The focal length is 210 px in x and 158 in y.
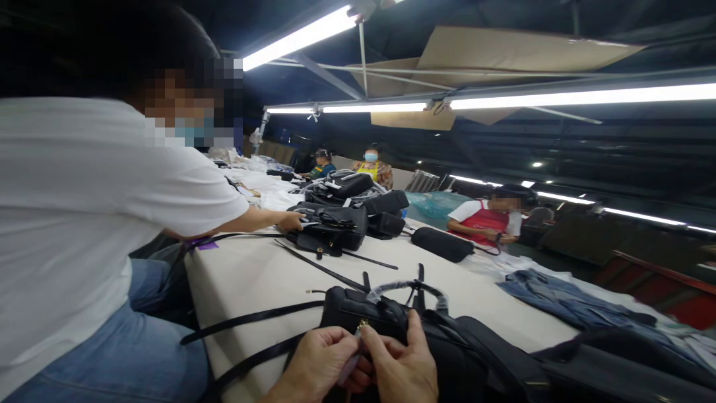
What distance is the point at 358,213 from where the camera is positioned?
35.44 inches

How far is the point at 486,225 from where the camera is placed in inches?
71.25

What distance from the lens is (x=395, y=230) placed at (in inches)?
48.13

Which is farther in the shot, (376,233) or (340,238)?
(376,233)

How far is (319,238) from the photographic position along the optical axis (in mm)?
840

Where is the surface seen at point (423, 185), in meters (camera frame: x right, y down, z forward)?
(0.962, -0.329, 3.428)

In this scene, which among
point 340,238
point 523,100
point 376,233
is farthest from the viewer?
point 523,100

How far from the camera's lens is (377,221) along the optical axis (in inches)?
41.81

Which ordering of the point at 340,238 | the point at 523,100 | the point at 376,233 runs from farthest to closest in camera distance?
the point at 523,100
the point at 376,233
the point at 340,238

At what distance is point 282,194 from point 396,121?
1.395 meters

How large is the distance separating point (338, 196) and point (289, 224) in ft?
1.930

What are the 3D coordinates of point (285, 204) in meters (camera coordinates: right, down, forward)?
(-0.391, 0.020, 1.065)

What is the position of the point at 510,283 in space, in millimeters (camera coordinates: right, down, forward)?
(632, 463, 1011)

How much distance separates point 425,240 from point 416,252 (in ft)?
0.485

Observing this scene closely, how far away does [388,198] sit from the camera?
4.100ft

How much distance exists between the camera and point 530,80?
1.159m

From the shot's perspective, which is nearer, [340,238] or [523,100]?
[340,238]

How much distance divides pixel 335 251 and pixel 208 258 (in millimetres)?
437

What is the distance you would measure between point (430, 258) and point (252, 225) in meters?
0.870

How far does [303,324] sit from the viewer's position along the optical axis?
416 millimetres

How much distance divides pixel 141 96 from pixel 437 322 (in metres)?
0.649

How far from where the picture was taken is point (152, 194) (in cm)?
24.1
